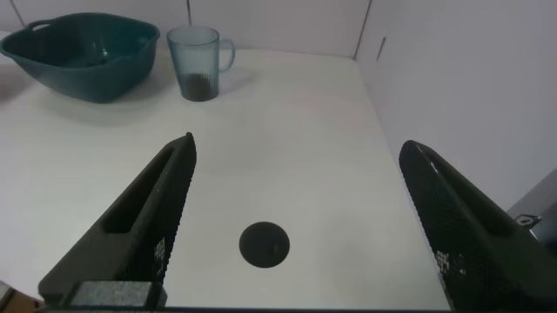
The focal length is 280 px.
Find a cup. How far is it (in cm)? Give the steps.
Pixel: (199, 62)
Edge pixels: (201, 27), (201, 101)
Size in the image = 101 - 27 = 74 px
Actual size: about 12.8 cm
Depth = focal length * actual size / size in the image = 280 * 12.8 / 74 = 48.4 cm
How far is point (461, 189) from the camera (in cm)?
9.2
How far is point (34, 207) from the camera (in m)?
0.34
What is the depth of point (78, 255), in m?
0.07
